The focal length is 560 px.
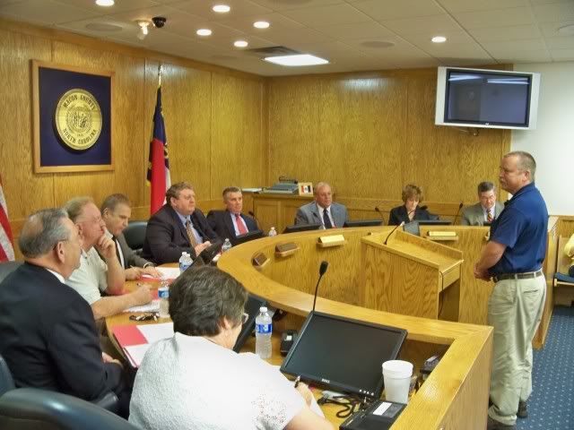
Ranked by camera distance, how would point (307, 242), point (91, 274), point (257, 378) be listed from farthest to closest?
1. point (307, 242)
2. point (91, 274)
3. point (257, 378)

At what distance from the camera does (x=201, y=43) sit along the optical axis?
5527 millimetres

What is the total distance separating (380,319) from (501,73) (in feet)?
16.2

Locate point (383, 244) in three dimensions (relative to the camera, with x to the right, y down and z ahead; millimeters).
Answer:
(653, 197, 3820)

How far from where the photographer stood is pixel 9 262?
2906 mm

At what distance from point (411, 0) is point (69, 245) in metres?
2.90

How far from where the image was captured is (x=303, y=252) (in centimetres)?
414

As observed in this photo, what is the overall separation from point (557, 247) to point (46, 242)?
5257 mm

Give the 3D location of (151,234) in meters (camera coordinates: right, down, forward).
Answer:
(-1.01, 0.14, 4.20)

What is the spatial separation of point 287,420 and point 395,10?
11.7ft

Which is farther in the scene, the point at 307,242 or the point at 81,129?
the point at 81,129

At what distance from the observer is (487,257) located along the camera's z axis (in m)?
3.14

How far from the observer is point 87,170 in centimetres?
532

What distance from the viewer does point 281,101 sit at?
791 cm

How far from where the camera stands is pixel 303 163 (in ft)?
25.7

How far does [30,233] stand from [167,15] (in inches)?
112

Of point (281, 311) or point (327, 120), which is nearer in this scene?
point (281, 311)

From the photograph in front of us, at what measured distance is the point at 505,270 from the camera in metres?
3.15

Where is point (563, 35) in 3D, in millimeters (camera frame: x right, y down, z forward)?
(2406, -1563, 4906)

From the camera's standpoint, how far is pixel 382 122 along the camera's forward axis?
7266mm

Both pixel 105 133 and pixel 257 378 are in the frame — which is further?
pixel 105 133

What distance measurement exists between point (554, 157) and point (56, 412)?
6.40 metres

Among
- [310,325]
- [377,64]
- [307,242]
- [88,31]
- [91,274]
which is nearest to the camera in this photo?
[310,325]
